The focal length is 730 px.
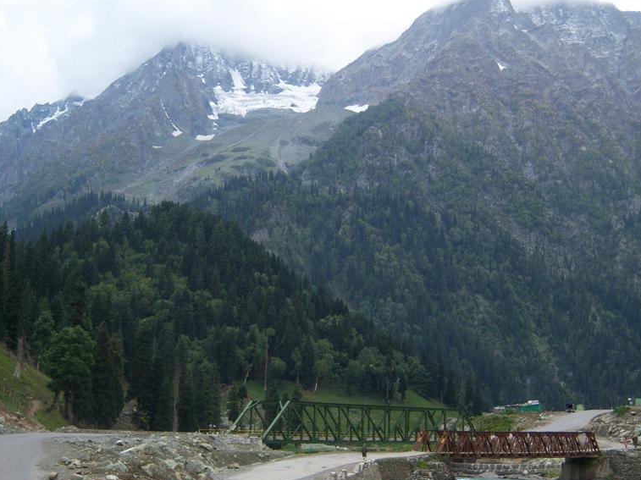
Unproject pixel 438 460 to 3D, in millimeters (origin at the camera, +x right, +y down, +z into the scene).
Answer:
(10562, 19833, 64152)

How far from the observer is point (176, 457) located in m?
41.6

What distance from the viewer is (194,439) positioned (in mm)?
55767

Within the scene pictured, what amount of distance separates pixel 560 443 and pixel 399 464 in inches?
773

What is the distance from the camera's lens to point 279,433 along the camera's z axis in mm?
72567

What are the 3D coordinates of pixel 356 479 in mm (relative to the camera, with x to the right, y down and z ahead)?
(2183, 14679, 43935)

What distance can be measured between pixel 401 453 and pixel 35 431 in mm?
33074

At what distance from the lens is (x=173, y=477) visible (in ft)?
106

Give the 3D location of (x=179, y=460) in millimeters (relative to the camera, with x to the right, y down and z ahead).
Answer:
(-7801, 12302, 40322)

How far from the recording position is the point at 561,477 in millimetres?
71400

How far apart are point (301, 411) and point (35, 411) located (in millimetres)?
28120

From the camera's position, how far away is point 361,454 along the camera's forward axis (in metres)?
65.7

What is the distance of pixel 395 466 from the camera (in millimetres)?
57051

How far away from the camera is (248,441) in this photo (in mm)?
64145

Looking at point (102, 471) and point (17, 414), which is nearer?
point (102, 471)

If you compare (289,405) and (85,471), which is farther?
(289,405)

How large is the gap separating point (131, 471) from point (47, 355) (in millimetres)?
56583

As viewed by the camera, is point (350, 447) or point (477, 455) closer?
point (477, 455)

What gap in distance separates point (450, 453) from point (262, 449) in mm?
16772

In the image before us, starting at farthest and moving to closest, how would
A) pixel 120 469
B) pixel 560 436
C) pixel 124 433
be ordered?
pixel 560 436 > pixel 124 433 > pixel 120 469

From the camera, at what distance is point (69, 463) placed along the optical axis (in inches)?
1223

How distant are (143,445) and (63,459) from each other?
7.58 meters

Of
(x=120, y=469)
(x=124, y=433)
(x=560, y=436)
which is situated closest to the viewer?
(x=120, y=469)
